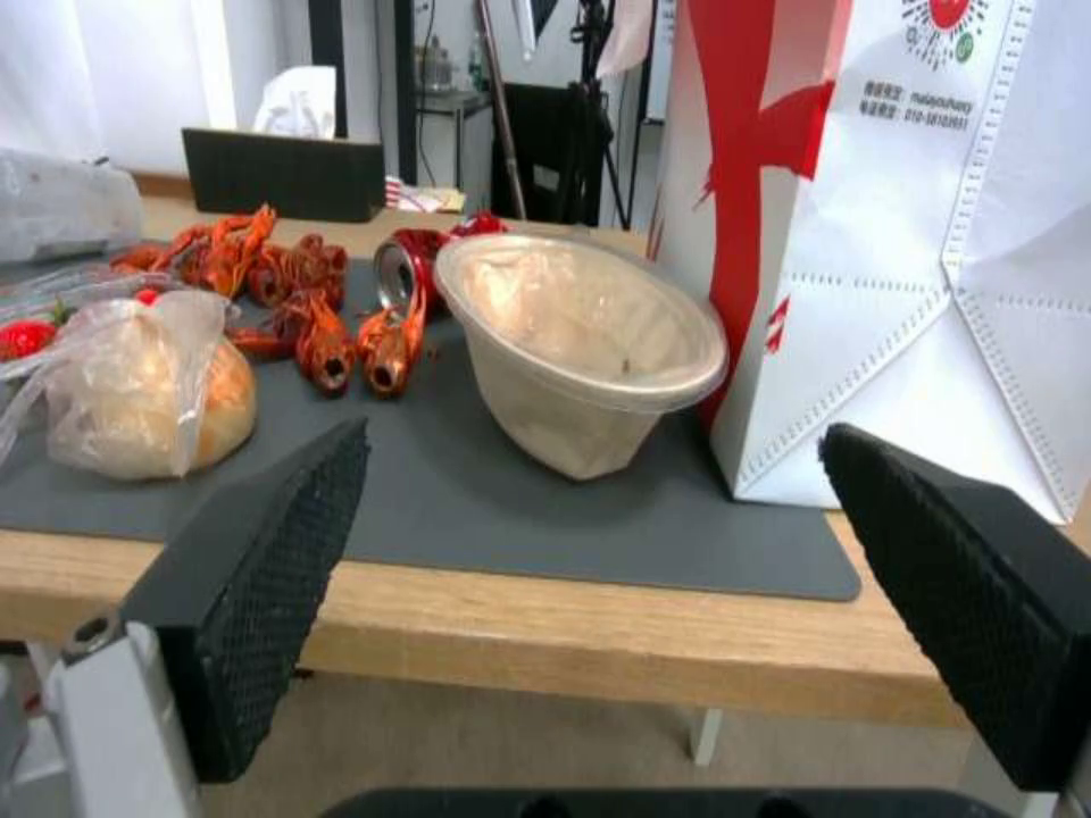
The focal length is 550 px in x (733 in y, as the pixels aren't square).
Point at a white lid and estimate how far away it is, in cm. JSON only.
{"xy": [581, 310], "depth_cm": 39.9}
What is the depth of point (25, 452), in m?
0.291
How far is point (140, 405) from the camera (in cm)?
26.3
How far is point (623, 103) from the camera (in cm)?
250.0
